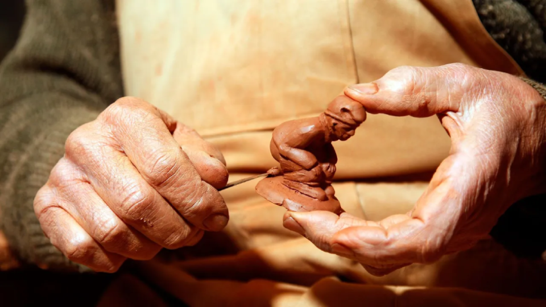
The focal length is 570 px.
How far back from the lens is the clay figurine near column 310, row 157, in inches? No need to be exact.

Looks like 12 in.

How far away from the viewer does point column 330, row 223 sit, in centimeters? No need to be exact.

Roughly 26 cm from the viewpoint.

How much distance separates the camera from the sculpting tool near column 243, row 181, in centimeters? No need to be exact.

32 cm or so.

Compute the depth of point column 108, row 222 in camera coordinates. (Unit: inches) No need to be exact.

It's 11 in away.

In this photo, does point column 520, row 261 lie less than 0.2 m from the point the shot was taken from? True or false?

False

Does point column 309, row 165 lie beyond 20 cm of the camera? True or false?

True

